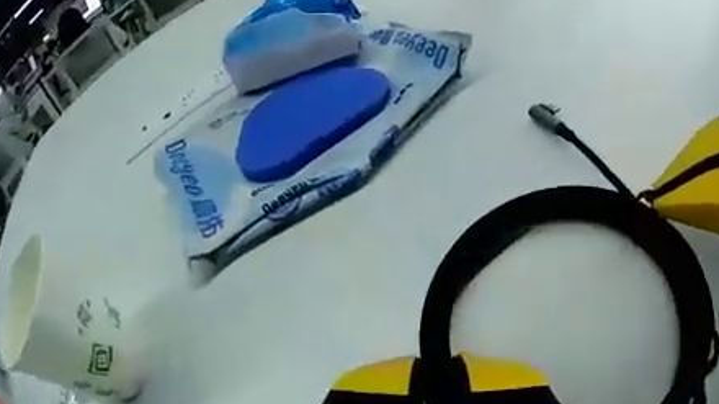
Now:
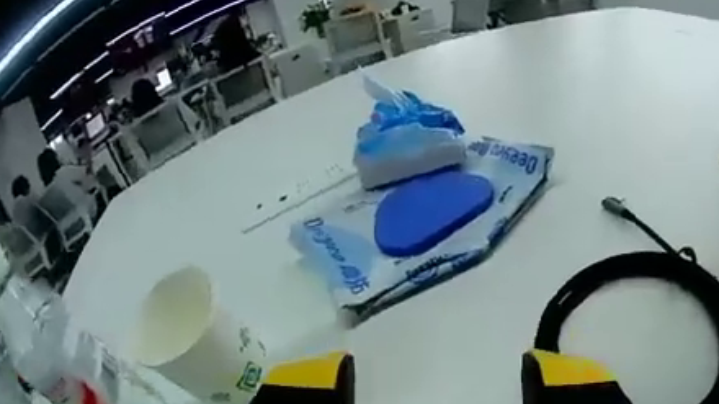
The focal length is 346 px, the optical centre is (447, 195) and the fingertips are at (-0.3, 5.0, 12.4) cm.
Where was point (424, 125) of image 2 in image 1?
[306, 10]
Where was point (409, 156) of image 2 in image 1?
[288, 50]
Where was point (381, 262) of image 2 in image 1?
[240, 193]
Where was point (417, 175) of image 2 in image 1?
[300, 74]
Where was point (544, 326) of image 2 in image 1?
[440, 285]
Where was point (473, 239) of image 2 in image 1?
[351, 156]
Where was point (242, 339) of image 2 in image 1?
[81, 318]
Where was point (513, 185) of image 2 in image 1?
[414, 82]
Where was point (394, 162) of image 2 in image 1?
[270, 59]
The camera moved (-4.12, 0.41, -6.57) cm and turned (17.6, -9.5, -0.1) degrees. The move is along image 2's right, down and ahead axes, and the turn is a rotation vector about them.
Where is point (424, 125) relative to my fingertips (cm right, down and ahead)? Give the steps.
In image 1: (306, 10)
Lens distortion: too large to triangulate
Estimated depth ≈ 32.2 cm
Right of the camera ≈ -2.2 cm
Down from the camera ≈ -6.7 cm
Offset = (right, down, depth) - fingertips = (-2.2, -6.7, 32.2) - (-0.3, 5.0, 12.4) = (-1.9, -11.7, 19.8) cm
Between the fingers? no
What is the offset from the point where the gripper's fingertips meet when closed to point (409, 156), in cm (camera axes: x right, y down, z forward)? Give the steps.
In image 1: (288, 50)
Lens distortion: too large to triangulate
Estimated depth ≈ 31.9 cm
Right of the camera = (x - centre x) * depth / focal length = (409 - 447) * 31.9 / 346 = -3.5 cm
Down from the camera = (y - centre y) * depth / focal length = (156 - 195) * 31.9 / 346 = -3.6 cm
Offset = (right, down, depth) - fingertips = (-3.5, -3.6, 31.9) - (-0.3, 5.0, 12.4) = (-3.2, -8.6, 19.5) cm
Between the fingers? no
